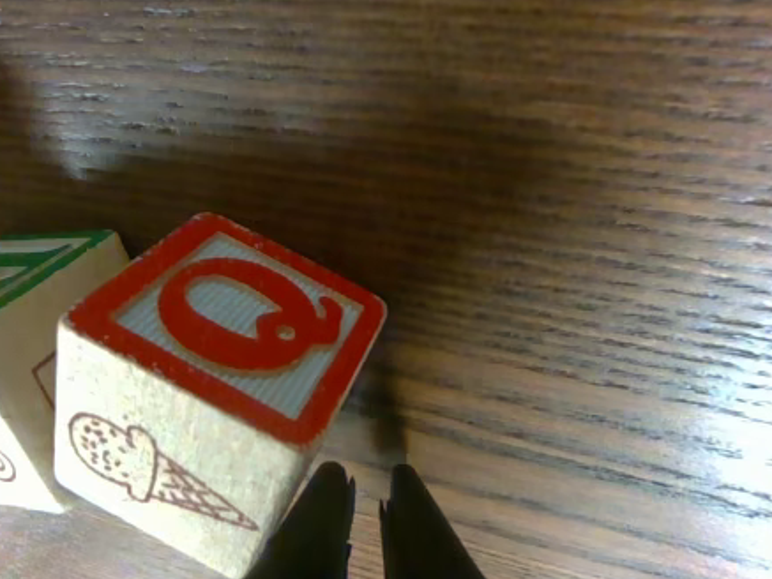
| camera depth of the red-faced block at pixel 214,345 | 6 cm |
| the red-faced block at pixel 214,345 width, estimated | 3 cm |
